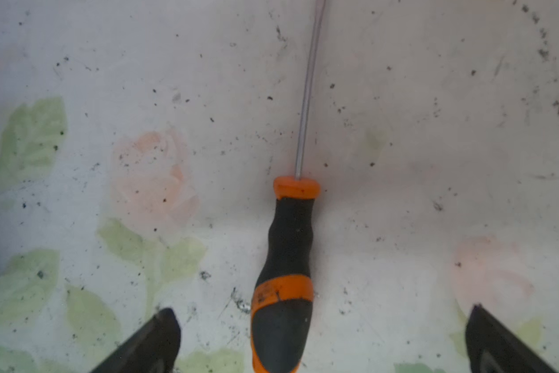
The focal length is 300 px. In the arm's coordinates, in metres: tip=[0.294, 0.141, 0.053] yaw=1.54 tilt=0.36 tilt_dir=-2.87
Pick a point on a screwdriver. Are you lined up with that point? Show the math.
Screwdriver: pixel (281, 307)
Spot straight below the gripper: (328, 256)
Gap right in the picture ≈ -0.018 m
Gap up in the picture ≈ -0.010 m
Picture right, in the arm's axes = (cos(yaw), sin(yaw)) = (cos(1.54), sin(1.54)) = (0.031, 1.000)
Picture up, in the arm's axes = (-sin(yaw), cos(yaw)) = (-1.000, 0.031)
Move = gap right × picture right + gap up × picture up = -0.018 × (0.031, 1.000) + (-0.010) × (-1.000, 0.031) = (0.009, -0.018) m
Goal = tip + move = (0.294, 0.141) + (0.009, -0.018) = (0.303, 0.123) m
Distance to move = √(0.009² + (-0.018)²) = 0.02012 m
Lined up (within 0.02 m)? 0.02012 ≥ 0.02, so no
